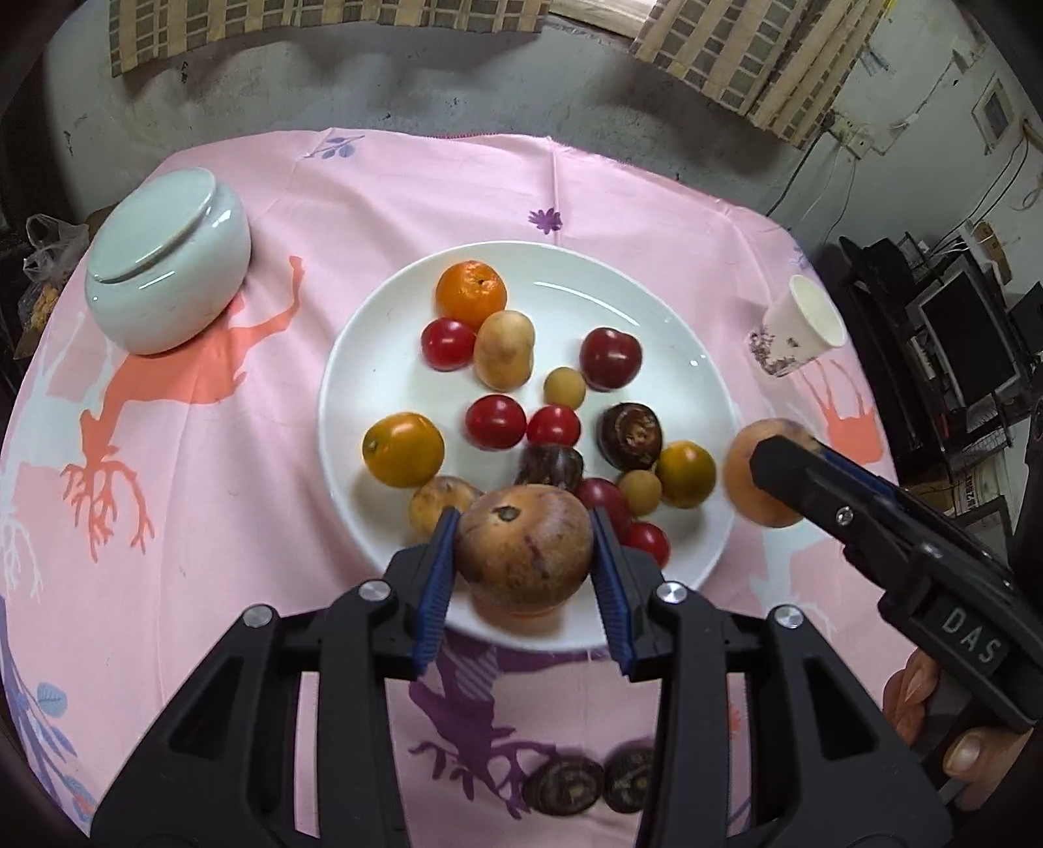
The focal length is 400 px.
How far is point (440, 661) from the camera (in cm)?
17.4
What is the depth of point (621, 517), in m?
0.192
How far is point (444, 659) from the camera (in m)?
0.175
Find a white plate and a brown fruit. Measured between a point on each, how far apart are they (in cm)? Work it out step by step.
White plate: at (691, 366), depth ≈ 27.1 cm
Brown fruit: at (525, 555), depth ≈ 9.7 cm
Difference across the image ≈ 14.2 cm
Depth difference = 27.1 - 9.7 = 17.4 cm
Distance = √(difference across the image² + depth difference²) = √(14.2² + 17.4²) = 22.5 cm
